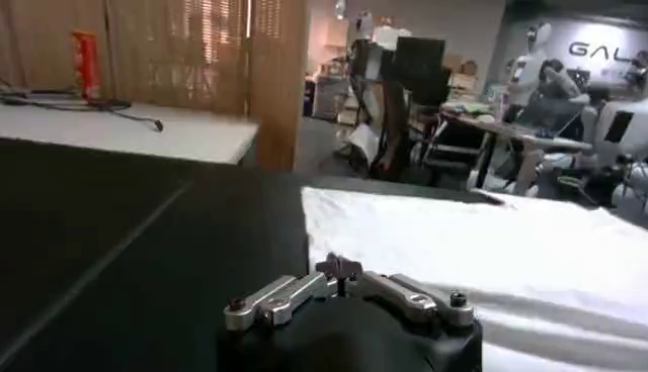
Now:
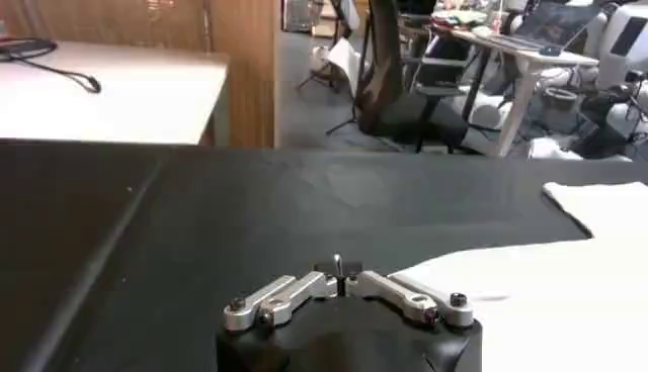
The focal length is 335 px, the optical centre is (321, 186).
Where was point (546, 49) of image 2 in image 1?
[540, 132]
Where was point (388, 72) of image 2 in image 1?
[397, 147]
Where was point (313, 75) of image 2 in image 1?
[334, 154]
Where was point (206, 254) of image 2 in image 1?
[231, 217]
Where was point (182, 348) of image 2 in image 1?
[210, 255]
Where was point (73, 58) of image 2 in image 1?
[143, 112]
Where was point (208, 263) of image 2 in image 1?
[232, 221]
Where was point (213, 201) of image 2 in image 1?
[239, 193]
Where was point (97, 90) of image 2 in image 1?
[160, 130]
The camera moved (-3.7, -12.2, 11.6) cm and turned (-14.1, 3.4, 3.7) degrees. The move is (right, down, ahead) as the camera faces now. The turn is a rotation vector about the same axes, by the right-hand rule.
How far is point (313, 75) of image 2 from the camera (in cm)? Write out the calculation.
Match in image 1: (334, 154)
Lens distortion: small
Corrected for the turn = (334, 154) rotated by (14.1, -3.4, -3.7) degrees = (309, 67)
Disparity in y = 67 - 75 = -8 px, too small to triangulate
Depth ≈ 374.6 cm
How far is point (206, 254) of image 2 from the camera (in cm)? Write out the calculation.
Match in image 1: (231, 217)
Lens distortion: small
Corrected for the turn = (231, 217) rotated by (14.1, -3.4, -3.7) degrees = (208, 140)
Disparity in y = 140 - 254 = -114 px
Pixels from centre = 140 - 186 = -46 px
Depth = (focal length * move down - pixels from centre * move ahead) / disparity = (335 * (-12.2) - (-46) * 11.6) / (-114) = (-4087 - (-533.6)) / (-114) = -3553.4 / (-114) = 31.2 cm
